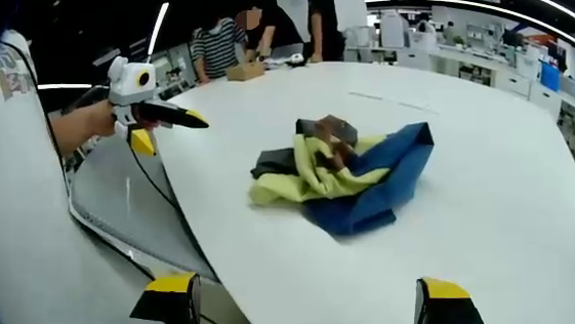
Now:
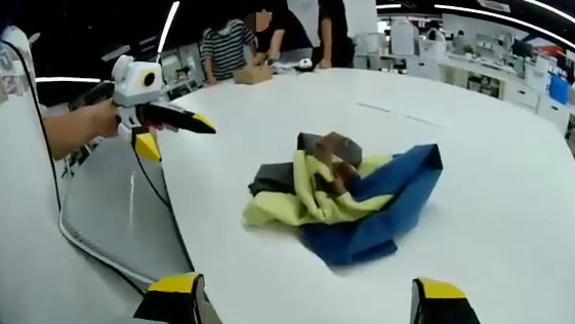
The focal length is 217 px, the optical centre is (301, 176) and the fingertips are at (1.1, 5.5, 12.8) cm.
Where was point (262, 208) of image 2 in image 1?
[267, 188]
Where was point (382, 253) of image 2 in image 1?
[382, 223]
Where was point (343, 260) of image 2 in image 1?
[345, 231]
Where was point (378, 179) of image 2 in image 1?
[374, 156]
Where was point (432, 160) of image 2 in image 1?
[423, 137]
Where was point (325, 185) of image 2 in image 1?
[325, 161]
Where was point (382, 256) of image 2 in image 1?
[382, 226]
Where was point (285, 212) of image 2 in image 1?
[289, 190]
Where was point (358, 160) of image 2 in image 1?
[354, 140]
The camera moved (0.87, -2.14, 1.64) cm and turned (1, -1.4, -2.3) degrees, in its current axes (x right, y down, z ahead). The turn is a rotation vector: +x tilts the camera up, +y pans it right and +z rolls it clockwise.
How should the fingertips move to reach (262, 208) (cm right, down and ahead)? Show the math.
Same point in image 1: (267, 188)
Lens distortion: small
Without the rotation = (267, 188) rotated by (-1, 1.4, 2.3) degrees = (272, 190)
Parallax in y = 190 - 208 = -18 px
Pixels from centre = 190 - 176 = 14 px
Depth = (focal length × move down - pixels from centre × move ahead) / parallax = (217 × (-2.14) - 14 × 1.64) / (-18) = (-464.38 - 22.96) / (-18) = -487.34 / (-18) = 27.1 cm
Right of the camera = (x - centre x) × depth / focal length = (262 - 301) × 27.1 / 217 = -4.9 cm
Down from the camera = (y - centre y) × depth / focal length = (208 - 176) × 27.1 / 217 = 4.0 cm
From the fingertips = (right, down, depth) - fingertips = (-4.9, 4.0, 27.1) - (1.1, 5.5, 12.8) = (-6.0, -1.5, 14.3) cm
Would closing now pinch that exact spot? no
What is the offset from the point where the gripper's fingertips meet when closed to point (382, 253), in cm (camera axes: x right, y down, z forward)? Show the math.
Same point in image 1: (382, 223)
Lens distortion: too large to triangulate
Depth by eye ≈ 20.8 cm
Right of the camera ≈ 8.5 cm
Down from the camera ≈ 8.1 cm
From the fingertips = (right, down, depth) - fingertips = (8.5, 8.1, 20.8) - (1.1, 5.5, 12.8) = (7.4, 2.6, 8.0) cm
Would closing now pinch that exact spot? no
